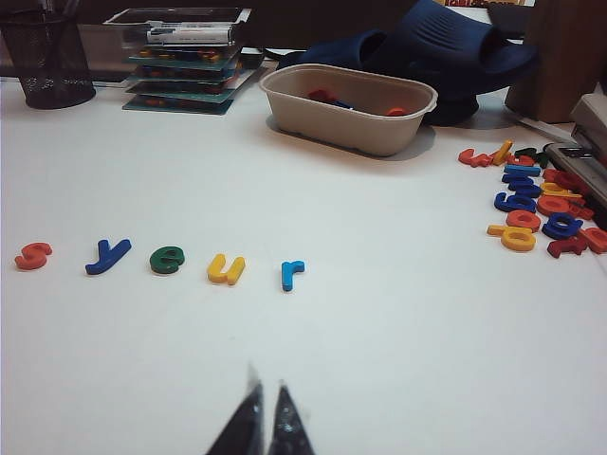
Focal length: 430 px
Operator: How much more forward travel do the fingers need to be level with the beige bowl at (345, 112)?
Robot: About 35.1 centimeters.
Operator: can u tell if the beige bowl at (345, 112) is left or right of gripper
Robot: Right for the beige bowl at (345, 112).
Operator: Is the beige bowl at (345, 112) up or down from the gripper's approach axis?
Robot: Go down.
